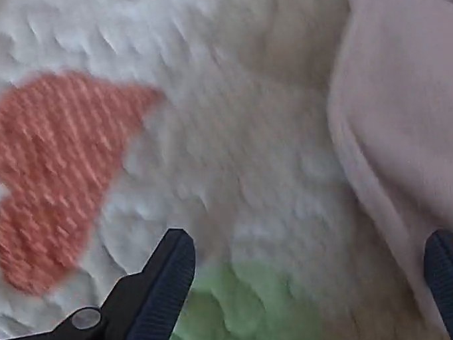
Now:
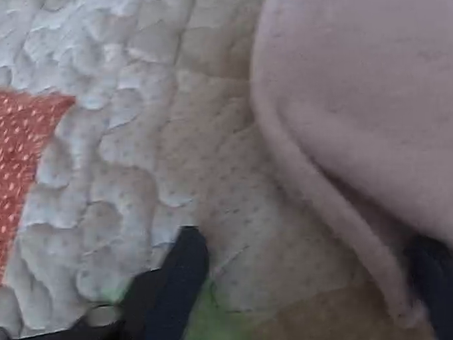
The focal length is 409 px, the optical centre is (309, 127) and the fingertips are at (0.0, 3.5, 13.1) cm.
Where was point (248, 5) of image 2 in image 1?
[326, 21]
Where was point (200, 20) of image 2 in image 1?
[282, 30]
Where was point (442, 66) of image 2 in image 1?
out of view
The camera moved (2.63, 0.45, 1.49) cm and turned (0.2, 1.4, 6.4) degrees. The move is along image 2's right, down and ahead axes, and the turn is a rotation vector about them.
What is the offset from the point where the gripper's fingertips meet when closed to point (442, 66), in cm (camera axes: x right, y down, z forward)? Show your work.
Match in image 1: out of view, so can't triangulate
Depth by eye ~ 14.0 cm
Right of the camera ~ 4.8 cm
Down from the camera ~ -2.2 cm
Offset = (right, down, depth) - fingertips = (4.8, -2.2, 14.0) - (0.0, 3.5, 13.1) = (4.8, -5.7, 0.9) cm
Between the fingers? no
